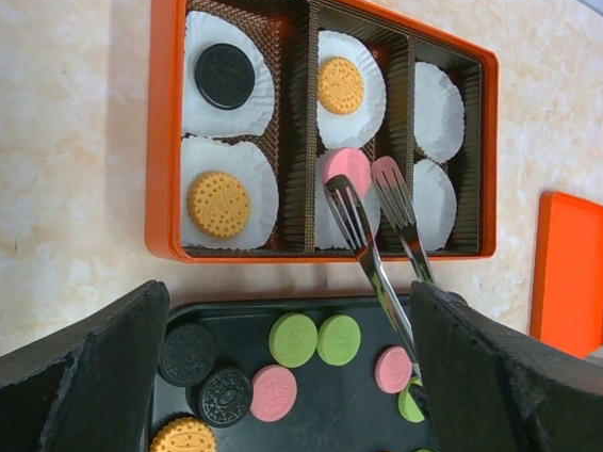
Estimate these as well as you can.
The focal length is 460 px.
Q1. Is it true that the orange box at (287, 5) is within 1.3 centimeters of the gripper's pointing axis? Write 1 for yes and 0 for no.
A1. 0

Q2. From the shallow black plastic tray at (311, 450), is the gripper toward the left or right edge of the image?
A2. left

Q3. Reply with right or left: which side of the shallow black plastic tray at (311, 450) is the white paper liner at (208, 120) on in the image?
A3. left

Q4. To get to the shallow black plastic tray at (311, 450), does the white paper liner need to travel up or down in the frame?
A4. down

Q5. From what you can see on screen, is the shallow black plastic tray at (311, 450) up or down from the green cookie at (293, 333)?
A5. down

